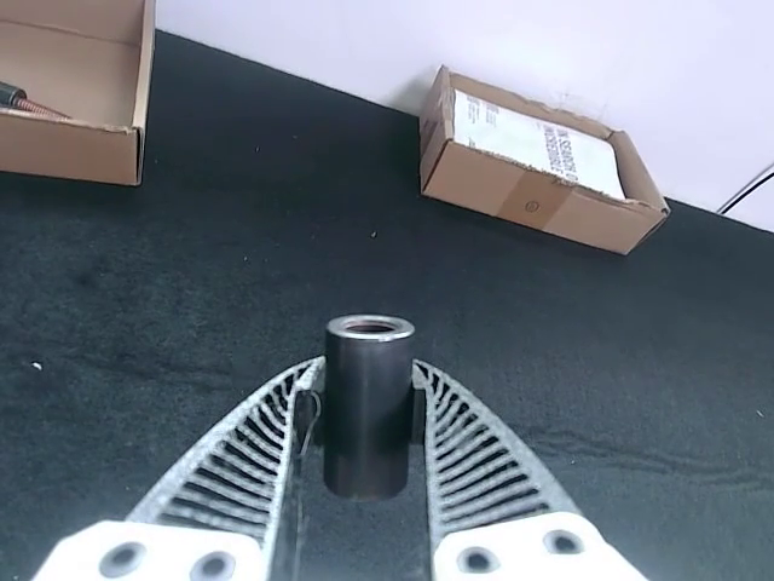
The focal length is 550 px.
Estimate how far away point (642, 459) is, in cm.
32.7
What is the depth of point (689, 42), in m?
0.46
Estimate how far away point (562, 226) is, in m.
0.43
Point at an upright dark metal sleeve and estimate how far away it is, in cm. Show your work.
Location: (369, 418)
Edge pixels: (367, 315), (367, 499)
Size in pixels = 499 - 315 = 184 px
Actual size ≈ 4.1 cm
Depth = focal length × actual size / size in pixels = 550 × 4.1 / 184 = 12.3 cm
